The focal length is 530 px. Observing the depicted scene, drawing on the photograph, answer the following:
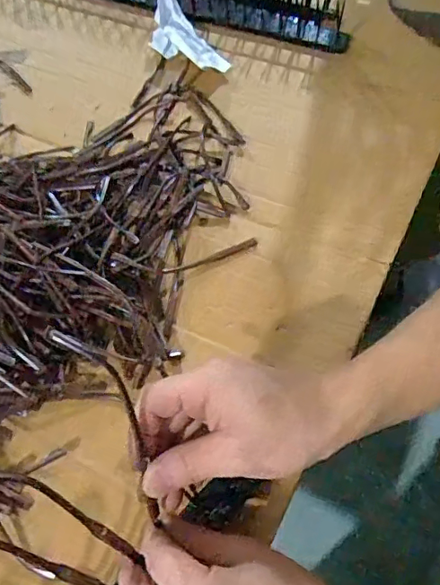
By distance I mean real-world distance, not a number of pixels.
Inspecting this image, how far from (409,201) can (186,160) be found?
0.749 ft

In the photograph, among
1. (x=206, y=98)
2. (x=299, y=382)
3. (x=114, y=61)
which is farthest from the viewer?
(x=114, y=61)

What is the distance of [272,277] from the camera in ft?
1.577

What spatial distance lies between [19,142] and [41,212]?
134mm

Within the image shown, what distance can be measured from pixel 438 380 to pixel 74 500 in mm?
269

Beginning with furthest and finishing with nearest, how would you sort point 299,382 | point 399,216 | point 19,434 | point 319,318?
1. point 399,216
2. point 319,318
3. point 19,434
4. point 299,382

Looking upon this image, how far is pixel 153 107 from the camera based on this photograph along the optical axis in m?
0.592

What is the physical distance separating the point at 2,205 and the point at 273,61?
0.368 meters

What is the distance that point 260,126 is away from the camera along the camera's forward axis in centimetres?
58.7

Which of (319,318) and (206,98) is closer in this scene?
(319,318)

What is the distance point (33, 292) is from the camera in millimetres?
427

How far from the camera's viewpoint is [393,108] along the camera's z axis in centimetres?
61.2

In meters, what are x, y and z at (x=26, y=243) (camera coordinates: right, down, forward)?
(-0.167, -0.042, 0.452)

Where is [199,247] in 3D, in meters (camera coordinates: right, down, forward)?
(-0.019, -0.042, 0.494)

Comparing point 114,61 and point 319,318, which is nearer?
point 319,318

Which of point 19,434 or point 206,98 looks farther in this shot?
point 206,98

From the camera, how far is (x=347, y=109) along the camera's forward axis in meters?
0.607

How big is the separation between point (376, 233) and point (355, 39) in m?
0.300

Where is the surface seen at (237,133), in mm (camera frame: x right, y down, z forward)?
(19, -173, 571)

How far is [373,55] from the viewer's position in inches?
25.59

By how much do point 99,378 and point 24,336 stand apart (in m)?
0.068

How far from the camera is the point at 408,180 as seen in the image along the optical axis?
55.1 cm

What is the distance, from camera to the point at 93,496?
1.291ft
